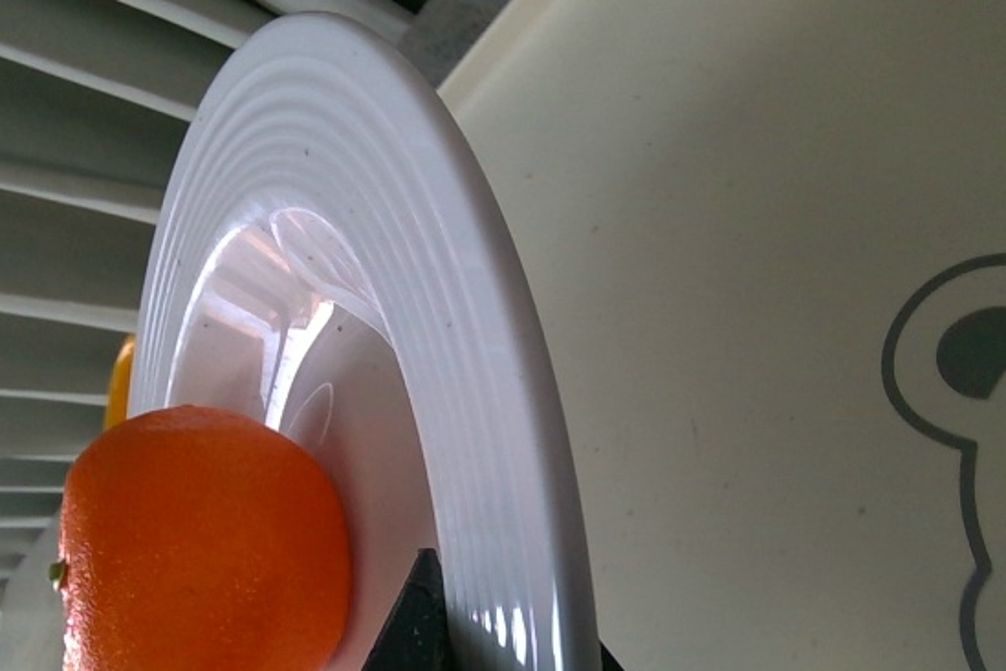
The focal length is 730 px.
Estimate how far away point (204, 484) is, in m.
0.141
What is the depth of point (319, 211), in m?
0.120
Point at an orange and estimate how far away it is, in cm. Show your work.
Position in the image: (206, 563)
Endpoints: (59, 572), (350, 572)
Apparent size = 350 - 59 = 291 px
Real size ≈ 5.7 cm
Distance = focal length × real size / apparent size = 730 × 5.7 / 291 = 14.3 cm
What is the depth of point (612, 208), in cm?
20.9
